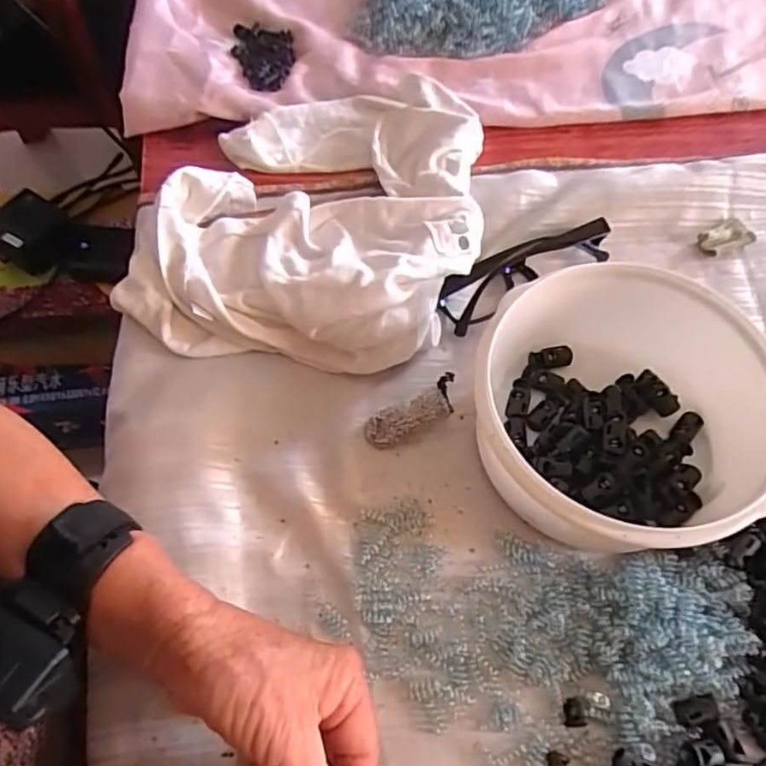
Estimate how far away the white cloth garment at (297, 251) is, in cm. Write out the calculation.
Edges: (135, 226), (484, 226)
Physical span ≈ 24.8 cm
Span in the image = 484 − 135 = 349 px
Focal length ≈ 610 px
Distance = focal length × physical span ÷ span in the image = 610 × 24.8 ÷ 349 = 43.3 cm
